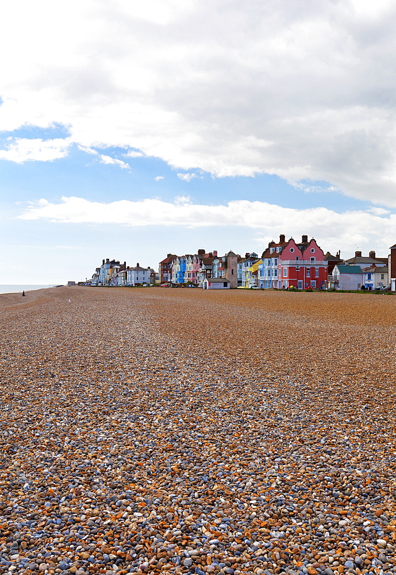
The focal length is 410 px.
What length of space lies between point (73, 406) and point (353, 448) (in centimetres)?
487

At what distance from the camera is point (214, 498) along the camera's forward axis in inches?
182

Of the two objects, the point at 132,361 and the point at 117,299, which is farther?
the point at 117,299

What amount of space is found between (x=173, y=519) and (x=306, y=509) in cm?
143

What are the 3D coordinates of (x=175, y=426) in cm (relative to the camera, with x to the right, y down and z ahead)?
(-38, 228, 666)

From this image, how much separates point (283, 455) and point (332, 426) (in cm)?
145

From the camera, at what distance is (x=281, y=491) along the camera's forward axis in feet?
15.6

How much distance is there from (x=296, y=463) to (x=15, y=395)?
5754 millimetres

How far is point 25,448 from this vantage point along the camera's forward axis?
5840 millimetres

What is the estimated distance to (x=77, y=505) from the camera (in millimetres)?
4453

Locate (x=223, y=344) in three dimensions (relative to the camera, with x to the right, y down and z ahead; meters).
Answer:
(0.88, 1.94, 13.80)

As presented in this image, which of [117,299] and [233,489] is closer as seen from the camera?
[233,489]

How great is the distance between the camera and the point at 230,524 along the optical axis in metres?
4.17

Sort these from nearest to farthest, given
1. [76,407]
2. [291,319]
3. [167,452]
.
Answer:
[167,452] < [76,407] < [291,319]

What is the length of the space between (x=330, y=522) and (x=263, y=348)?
8.89 meters

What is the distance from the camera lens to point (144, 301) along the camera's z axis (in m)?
36.9

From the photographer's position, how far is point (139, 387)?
8883 millimetres

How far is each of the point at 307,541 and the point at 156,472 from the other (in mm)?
2030

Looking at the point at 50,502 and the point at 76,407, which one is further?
the point at 76,407

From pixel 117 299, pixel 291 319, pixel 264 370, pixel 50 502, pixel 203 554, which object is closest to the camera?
pixel 203 554

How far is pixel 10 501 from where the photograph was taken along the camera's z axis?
14.9 feet

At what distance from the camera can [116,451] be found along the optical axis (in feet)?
19.0

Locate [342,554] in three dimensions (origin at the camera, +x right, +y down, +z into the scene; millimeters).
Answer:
(1330, 2455, 3758)
